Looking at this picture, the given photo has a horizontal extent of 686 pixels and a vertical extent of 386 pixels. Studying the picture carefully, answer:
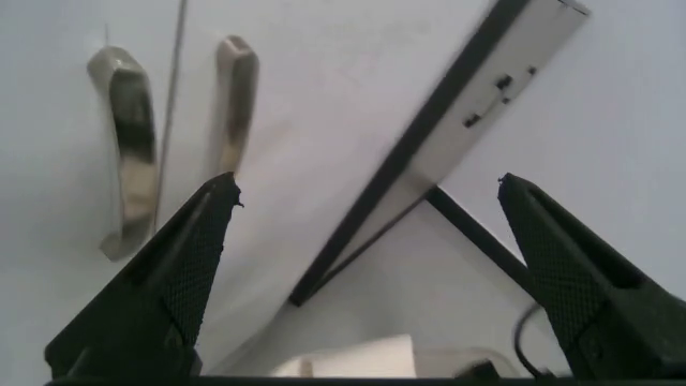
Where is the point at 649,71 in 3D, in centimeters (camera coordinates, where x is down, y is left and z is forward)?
(-28.0, -68.8, 75.4)

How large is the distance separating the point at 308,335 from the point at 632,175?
883mm

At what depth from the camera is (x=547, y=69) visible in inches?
33.37

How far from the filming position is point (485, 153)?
1020 mm

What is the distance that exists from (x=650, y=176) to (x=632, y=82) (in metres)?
0.235

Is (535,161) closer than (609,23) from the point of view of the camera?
No

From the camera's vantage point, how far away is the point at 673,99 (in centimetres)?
75.2

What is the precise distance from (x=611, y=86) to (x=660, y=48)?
10.4cm

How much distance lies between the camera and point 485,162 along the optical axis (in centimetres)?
103.1

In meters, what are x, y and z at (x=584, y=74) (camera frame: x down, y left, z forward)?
(-0.294, -0.585, 0.813)

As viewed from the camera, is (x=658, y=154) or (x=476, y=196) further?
(x=476, y=196)

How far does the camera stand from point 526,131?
36.69 inches

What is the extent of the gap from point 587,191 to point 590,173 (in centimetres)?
5.2

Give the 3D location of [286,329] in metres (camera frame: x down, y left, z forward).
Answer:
(0.298, 0.120, 0.777)

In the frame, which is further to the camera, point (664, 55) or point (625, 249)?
point (625, 249)

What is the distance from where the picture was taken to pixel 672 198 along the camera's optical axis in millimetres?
821

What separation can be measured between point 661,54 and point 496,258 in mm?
680

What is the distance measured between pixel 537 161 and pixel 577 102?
0.177 m

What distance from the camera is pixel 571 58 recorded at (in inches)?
32.07

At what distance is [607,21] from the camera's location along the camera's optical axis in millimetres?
757

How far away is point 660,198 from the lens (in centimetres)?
83.2
